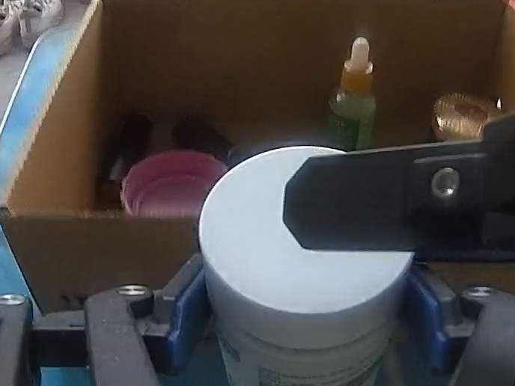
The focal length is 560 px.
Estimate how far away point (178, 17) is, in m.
0.382
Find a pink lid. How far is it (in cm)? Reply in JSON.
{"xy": [164, 186], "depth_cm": 36.1}
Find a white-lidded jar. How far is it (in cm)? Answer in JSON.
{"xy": [305, 322], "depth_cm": 10.6}
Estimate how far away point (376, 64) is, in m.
0.418
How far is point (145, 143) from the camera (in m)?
0.397
